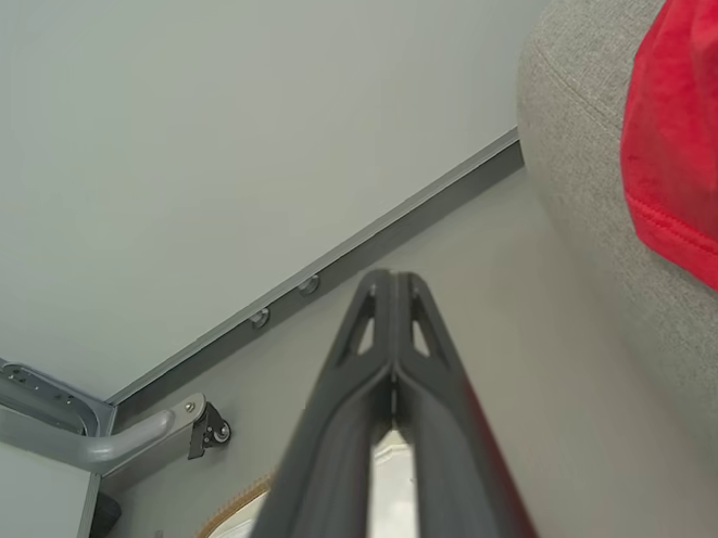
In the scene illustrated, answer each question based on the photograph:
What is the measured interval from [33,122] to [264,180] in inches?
10.33

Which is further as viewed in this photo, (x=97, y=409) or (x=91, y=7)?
(x=97, y=409)

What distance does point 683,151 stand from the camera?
0.177 meters

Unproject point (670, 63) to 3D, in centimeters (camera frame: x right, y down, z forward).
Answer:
(11.0, -7.2, 17.9)

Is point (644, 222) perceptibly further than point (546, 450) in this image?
No

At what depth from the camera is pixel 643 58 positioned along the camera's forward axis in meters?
0.207

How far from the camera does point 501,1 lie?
1.878 ft

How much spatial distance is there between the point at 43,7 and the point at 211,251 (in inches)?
13.44

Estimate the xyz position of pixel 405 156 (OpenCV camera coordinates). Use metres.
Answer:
(0.062, -0.147, 0.686)

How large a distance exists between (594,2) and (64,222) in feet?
2.095

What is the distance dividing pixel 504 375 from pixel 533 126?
32.1 centimetres

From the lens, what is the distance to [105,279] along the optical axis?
0.738 m

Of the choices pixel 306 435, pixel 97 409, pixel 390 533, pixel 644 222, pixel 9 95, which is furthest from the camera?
pixel 97 409

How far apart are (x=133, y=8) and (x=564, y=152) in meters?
0.457

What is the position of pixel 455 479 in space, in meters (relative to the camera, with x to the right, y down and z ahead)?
(0.011, 0.025, 0.063)

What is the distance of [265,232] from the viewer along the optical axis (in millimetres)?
729

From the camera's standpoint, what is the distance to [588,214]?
0.930ft

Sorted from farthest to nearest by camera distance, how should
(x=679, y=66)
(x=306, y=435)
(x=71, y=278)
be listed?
(x=71, y=278) > (x=679, y=66) > (x=306, y=435)

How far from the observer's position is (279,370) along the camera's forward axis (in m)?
0.809

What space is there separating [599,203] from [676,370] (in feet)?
0.288

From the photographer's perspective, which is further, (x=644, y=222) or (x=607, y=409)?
(x=607, y=409)

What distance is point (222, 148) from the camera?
63.9cm

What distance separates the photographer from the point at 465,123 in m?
0.667
